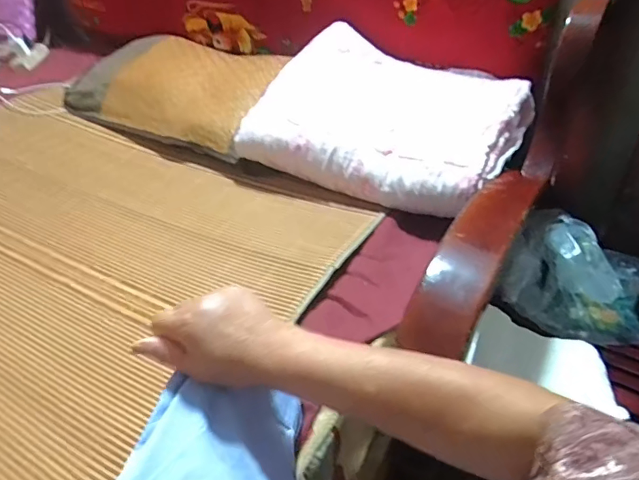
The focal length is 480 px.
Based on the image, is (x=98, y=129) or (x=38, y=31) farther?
(x=38, y=31)

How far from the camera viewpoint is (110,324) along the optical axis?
65.5cm

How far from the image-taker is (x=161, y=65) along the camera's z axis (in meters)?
1.078

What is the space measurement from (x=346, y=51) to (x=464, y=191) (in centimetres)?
42.3

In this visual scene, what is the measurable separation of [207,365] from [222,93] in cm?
73.3

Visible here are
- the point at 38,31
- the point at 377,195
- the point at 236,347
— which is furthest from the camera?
the point at 38,31

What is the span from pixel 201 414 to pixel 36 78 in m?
1.293

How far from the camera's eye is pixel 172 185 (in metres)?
0.889

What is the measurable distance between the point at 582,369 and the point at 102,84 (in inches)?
45.45

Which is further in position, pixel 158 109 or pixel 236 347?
pixel 158 109

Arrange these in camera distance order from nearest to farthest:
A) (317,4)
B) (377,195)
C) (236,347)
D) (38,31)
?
(236,347)
(377,195)
(317,4)
(38,31)

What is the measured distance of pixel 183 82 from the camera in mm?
1031

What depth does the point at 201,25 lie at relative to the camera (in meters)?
1.205

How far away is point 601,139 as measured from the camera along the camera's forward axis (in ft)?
2.815

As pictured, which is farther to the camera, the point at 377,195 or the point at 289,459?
the point at 377,195

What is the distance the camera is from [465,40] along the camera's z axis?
2.970 ft

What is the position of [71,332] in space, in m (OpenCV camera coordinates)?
(-0.336, 0.125, 0.647)

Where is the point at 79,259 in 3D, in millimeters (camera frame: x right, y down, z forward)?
(-373, 30, 744)

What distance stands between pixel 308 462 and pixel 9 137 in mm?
985

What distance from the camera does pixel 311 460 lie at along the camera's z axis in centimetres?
49.6

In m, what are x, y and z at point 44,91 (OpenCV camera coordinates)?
(-0.702, -0.378, 1.221)

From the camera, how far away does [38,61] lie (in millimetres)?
1354
